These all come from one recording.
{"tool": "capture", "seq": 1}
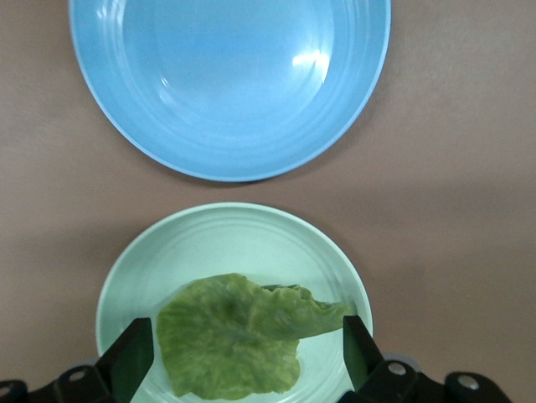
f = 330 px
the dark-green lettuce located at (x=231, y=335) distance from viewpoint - 0.24m
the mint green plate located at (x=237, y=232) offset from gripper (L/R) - Left 0.01m
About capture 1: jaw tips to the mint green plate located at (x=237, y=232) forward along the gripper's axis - 0.08m
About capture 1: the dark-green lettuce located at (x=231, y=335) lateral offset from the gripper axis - Left 0.02m
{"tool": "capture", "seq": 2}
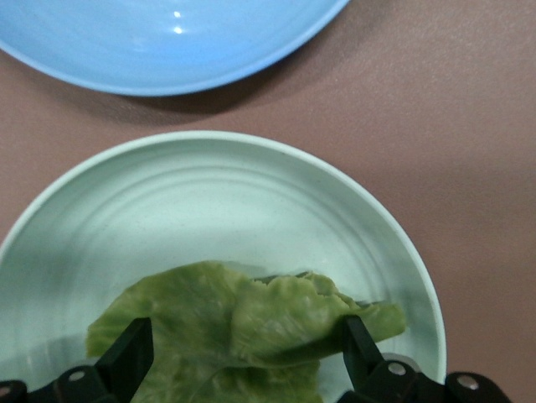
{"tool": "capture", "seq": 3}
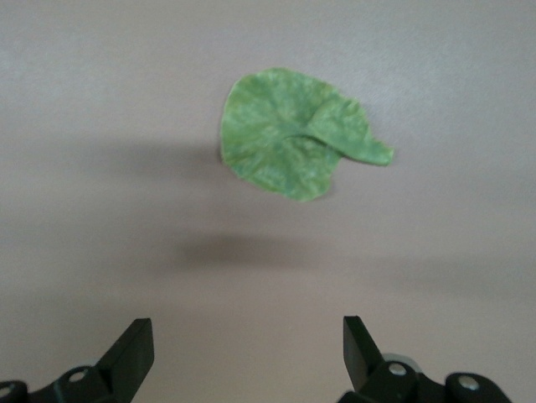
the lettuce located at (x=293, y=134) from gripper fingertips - 0.17m
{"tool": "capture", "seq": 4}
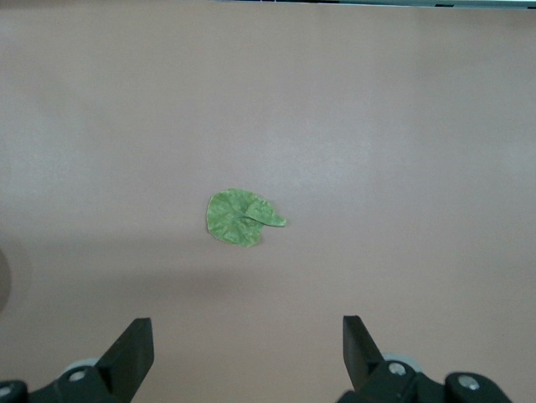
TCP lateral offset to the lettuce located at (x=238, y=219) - Left 0.04m
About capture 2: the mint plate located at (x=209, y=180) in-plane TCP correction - Left 0.02m, then up 0.07m
